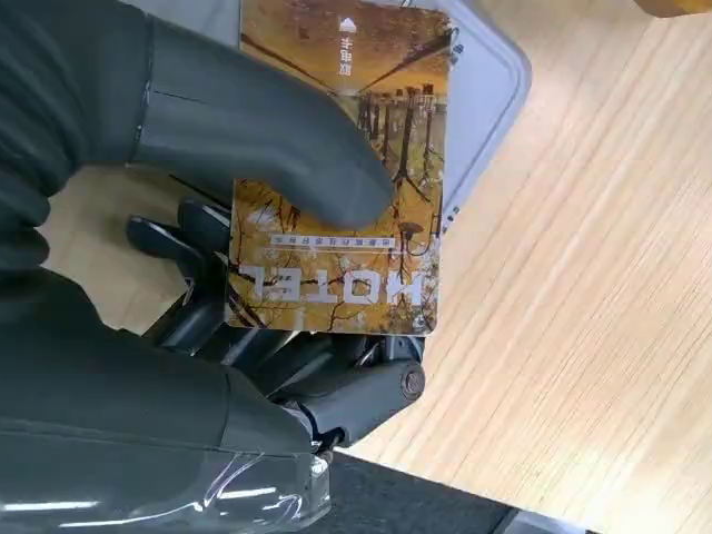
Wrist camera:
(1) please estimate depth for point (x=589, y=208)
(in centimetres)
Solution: 18.3cm
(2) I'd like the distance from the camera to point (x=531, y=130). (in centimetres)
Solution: 16.7cm
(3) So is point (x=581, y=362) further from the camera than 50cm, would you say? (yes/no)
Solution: no
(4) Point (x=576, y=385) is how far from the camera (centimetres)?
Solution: 21.2cm
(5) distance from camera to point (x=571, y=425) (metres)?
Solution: 0.219m
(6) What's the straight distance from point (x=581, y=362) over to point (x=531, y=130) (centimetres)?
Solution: 10.7cm
